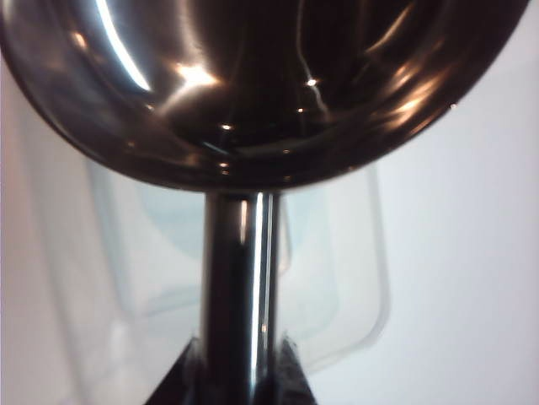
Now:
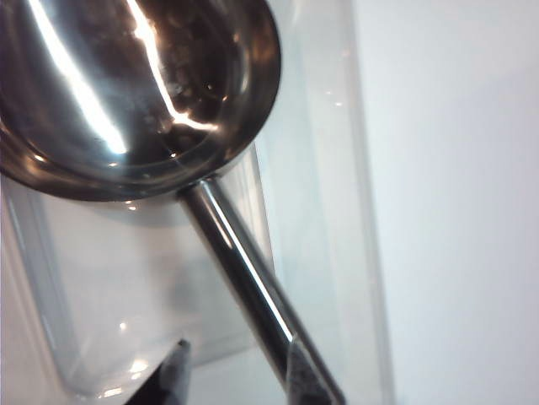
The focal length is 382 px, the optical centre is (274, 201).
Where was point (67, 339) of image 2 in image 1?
[123, 246]
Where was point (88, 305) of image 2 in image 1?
[142, 220]
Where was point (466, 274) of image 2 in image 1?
[434, 230]
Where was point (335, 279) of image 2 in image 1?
[332, 223]
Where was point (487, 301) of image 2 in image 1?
[449, 255]
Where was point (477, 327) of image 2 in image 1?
[440, 275]
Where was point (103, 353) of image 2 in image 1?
[149, 261]
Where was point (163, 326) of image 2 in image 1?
[198, 244]
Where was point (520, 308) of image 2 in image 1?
[475, 264]
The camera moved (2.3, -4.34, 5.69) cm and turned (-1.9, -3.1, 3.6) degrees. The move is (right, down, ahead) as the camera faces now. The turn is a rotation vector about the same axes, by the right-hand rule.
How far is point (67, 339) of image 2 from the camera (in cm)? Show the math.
Match in image 1: (123, 246)
Lens distortion: small
Without the rotation = (123, 246) rotated by (1.9, 3.1, -3.6) degrees = (150, 241)
Parallax in y = 241 - 339 = -98 px
Pixels from centre = 241 - 201 = 40 px
Depth = (focal length * move down - pixels from centre * move ahead) / parallax = (382 * (-4.34) - 40 * 5.69) / (-98) = (-1657.88 - 227.6) / (-98) = -1885.48 / (-98) = 19.2 cm
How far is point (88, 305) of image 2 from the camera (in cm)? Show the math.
Match in image 1: (142, 220)
Lens distortion: small
Without the rotation = (142, 220) rotated by (1.9, 3.1, -3.6) degrees = (166, 215)
Parallax in y = 215 - 305 = -90 px
Pixels from centre = 215 - 201 = 14 px
Depth = (focal length * move down - pixels from centre * move ahead) / parallax = (382 * (-4.34) - 14 * 5.69) / (-90) = (-1657.88 - 79.66) / (-90) = -1737.54 / (-90) = 19.3 cm
